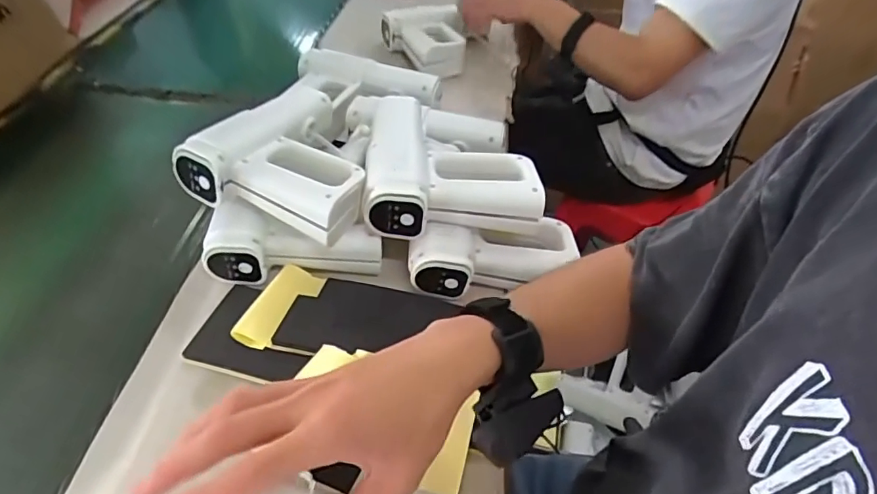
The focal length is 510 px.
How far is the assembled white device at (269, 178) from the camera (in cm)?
56.1
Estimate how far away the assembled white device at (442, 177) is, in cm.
57.8
